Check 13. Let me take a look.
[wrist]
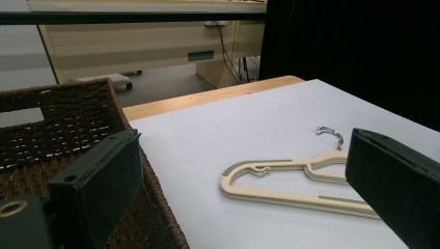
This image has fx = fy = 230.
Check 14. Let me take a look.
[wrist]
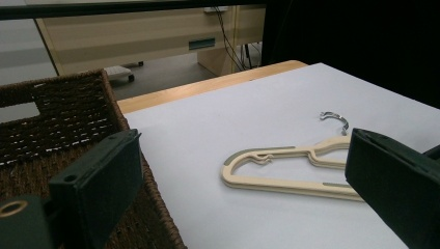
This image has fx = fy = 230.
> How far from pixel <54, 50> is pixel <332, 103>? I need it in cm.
Approx. 136.9 cm
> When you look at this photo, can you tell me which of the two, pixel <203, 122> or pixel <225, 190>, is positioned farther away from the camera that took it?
Pixel <203, 122>
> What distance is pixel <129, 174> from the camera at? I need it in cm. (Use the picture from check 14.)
Approx. 8.2 cm
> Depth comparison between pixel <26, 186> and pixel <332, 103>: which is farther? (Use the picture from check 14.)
Pixel <332, 103>
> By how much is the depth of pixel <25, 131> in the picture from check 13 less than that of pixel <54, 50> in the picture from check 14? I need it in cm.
87.9 cm
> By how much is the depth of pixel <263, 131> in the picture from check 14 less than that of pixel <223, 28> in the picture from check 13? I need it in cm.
121.6 cm
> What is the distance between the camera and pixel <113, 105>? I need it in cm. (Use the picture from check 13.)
Approx. 28.6 cm
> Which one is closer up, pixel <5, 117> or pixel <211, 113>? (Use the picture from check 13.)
Pixel <211, 113>
